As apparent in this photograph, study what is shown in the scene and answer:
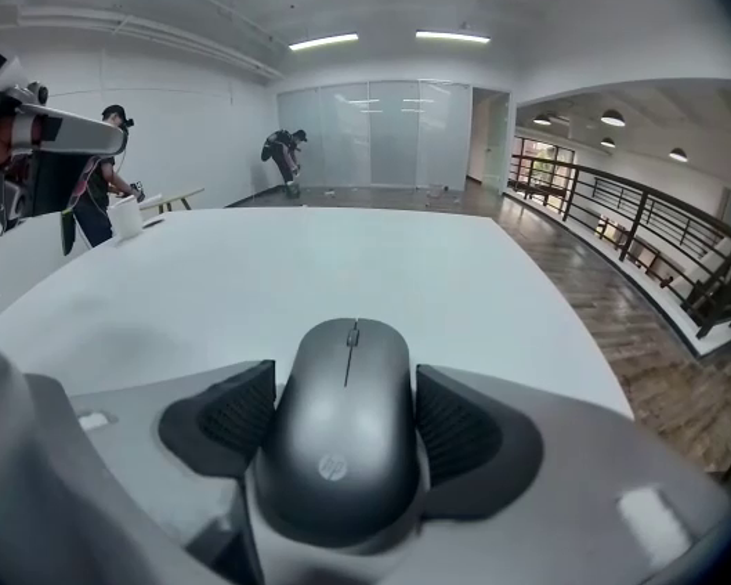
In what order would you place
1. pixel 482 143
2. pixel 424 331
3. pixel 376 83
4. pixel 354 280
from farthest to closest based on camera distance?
pixel 482 143 > pixel 376 83 > pixel 354 280 > pixel 424 331

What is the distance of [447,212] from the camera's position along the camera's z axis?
2736mm

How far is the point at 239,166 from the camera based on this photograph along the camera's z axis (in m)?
2.97

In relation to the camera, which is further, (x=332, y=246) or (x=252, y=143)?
(x=252, y=143)

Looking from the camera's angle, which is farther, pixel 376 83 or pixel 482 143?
pixel 482 143

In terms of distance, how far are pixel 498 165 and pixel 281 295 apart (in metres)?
5.36

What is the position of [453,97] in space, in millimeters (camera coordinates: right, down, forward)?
(1798, -3627, 2924)

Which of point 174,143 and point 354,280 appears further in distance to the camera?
point 174,143

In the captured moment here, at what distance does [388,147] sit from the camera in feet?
12.05

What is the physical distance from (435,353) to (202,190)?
63.65 inches

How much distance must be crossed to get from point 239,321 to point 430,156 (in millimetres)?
4708

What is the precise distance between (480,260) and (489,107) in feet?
19.07

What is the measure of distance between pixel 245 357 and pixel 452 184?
488.3cm

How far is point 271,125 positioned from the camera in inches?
132.72

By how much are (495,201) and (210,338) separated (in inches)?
175.29

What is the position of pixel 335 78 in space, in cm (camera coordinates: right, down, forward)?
(-49.5, -415.6, 288.1)

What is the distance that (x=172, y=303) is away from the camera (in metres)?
0.15

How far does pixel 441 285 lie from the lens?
188mm

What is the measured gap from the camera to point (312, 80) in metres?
2.92

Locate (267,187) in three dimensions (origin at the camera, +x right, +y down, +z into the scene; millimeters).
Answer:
(-2079, -2230, 3853)

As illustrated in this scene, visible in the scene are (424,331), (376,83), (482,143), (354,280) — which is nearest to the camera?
(424,331)

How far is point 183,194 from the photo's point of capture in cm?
95.7

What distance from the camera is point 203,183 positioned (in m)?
2.37
